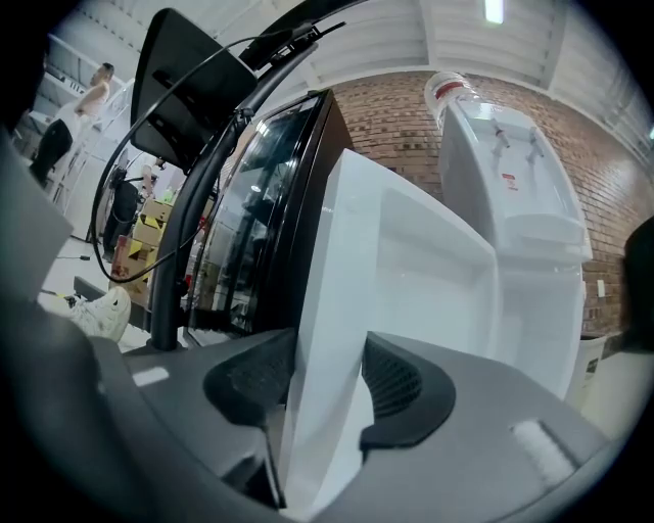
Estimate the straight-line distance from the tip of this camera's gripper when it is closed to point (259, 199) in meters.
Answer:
0.378

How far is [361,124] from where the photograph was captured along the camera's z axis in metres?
0.849

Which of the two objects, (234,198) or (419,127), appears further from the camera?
(419,127)

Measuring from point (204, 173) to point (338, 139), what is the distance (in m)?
0.513

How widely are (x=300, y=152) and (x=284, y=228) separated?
0.704ft

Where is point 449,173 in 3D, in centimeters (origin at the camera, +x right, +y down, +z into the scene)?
(38.0, -26.3, 37.2)

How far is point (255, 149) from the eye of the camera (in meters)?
0.483

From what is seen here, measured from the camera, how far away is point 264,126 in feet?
1.750

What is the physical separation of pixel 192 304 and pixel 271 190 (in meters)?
0.432

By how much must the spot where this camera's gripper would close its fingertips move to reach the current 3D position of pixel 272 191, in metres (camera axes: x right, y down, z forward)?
(-0.129, -0.216, 0.247)

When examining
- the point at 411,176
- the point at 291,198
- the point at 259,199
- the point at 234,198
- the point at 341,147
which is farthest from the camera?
the point at 411,176

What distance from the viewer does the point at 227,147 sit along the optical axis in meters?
0.238

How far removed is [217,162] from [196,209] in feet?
0.328

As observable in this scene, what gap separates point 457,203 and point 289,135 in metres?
0.534

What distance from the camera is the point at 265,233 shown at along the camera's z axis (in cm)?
32.1

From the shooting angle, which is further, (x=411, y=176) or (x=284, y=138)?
(x=411, y=176)

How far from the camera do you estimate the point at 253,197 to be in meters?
0.389

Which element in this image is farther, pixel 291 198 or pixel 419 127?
pixel 419 127

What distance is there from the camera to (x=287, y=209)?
12.22 inches

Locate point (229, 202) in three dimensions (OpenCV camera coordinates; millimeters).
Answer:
(-325, -182, 448)

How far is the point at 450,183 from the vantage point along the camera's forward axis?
373 millimetres

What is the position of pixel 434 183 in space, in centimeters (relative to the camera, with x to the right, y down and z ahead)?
(49.7, -34.3, 59.0)

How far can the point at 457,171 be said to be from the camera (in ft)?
0.997

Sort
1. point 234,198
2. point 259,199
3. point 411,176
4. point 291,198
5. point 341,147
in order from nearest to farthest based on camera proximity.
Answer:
point 291,198
point 259,199
point 234,198
point 341,147
point 411,176

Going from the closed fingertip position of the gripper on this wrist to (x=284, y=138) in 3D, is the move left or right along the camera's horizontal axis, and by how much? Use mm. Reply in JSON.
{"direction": "left", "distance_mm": 130}

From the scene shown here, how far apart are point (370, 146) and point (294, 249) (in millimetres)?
834
